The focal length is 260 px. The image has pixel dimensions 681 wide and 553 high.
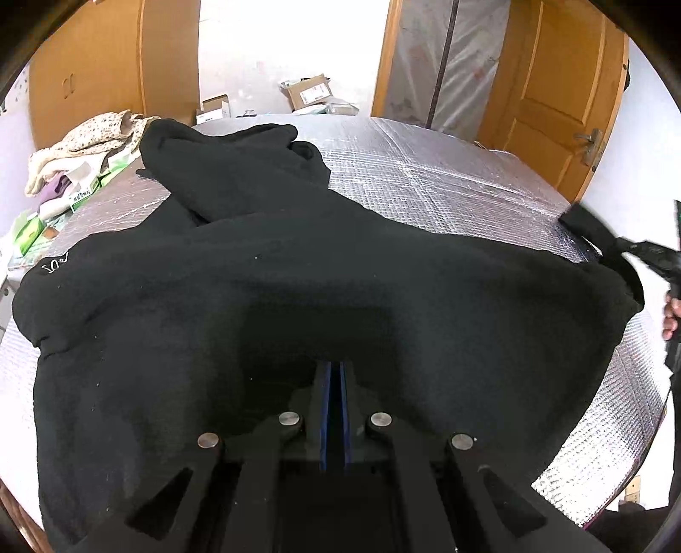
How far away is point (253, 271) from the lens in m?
0.144

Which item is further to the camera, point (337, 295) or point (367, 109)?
point (367, 109)

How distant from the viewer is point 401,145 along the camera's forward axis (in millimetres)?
368

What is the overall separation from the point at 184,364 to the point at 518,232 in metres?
0.334

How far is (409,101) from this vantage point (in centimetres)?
126.7

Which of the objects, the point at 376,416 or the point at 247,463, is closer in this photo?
the point at 247,463

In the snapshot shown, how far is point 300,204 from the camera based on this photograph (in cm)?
18.4

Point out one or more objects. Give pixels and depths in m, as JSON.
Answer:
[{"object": "silver quilted foil-covered table", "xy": [447, 182], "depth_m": 0.295}, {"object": "black fleece sweatshirt", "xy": [297, 272], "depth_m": 0.146}]

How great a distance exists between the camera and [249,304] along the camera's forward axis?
136 millimetres

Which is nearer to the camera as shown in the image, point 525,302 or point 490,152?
point 525,302

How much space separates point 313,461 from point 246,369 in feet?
0.221

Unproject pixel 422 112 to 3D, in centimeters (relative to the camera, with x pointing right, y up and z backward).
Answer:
(55.8, 122.4, -132.7)

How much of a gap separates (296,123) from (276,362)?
0.457 metres

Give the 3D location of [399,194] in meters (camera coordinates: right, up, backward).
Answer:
(0.065, 0.108, -0.252)

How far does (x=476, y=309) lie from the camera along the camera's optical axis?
15.0 centimetres

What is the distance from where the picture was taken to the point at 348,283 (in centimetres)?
14.6

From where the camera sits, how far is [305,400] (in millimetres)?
90

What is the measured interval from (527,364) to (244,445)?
16.2cm
